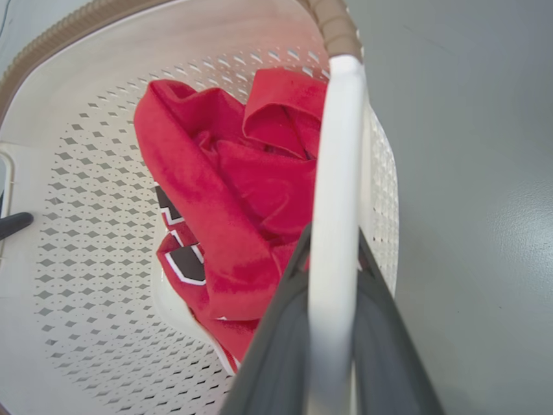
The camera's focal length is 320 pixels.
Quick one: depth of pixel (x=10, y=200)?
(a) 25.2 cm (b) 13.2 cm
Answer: (a) 25.2 cm
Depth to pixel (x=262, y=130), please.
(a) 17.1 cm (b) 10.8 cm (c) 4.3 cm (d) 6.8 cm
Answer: (a) 17.1 cm
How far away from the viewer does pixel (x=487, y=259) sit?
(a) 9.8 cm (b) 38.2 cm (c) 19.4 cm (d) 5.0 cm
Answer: (c) 19.4 cm
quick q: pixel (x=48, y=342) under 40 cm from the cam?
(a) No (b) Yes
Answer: (b) Yes
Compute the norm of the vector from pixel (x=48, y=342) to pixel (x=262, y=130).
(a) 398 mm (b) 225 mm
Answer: (b) 225 mm
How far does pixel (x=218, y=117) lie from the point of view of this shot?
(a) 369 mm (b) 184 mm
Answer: (b) 184 mm
